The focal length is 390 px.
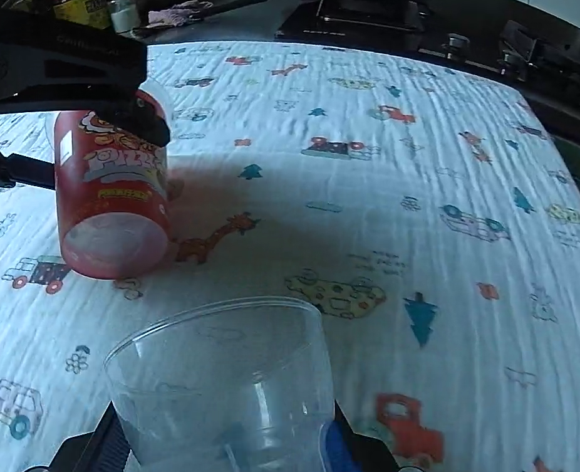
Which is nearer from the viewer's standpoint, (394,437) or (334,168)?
(394,437)

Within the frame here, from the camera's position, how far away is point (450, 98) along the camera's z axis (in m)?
0.397

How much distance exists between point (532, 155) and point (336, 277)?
10.73 inches

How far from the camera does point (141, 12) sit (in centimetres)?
75.7

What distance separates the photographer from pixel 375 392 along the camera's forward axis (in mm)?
157

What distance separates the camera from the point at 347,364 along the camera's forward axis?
16.7 centimetres

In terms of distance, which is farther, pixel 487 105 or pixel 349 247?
pixel 487 105

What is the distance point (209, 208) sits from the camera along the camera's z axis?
242 millimetres

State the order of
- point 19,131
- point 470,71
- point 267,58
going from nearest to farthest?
point 19,131 → point 267,58 → point 470,71

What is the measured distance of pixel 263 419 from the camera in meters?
0.082

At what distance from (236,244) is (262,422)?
14.5cm

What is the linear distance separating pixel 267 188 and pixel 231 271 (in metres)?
0.075

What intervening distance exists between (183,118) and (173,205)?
13.2cm

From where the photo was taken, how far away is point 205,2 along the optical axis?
2.560 feet

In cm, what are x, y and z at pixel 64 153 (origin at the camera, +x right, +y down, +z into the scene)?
(-11.9, -5.0, 18.3)

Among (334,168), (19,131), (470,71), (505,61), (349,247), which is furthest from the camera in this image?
(505,61)

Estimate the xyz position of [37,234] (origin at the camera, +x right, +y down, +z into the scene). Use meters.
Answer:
(-0.175, -0.007, 0.229)

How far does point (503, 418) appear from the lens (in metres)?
0.147

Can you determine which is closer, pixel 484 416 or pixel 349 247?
pixel 484 416

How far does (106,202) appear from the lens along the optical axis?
0.530ft

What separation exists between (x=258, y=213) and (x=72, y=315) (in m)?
0.126

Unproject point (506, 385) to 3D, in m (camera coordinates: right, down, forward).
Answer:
(0.111, 0.066, 0.160)

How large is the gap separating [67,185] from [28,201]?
132 millimetres
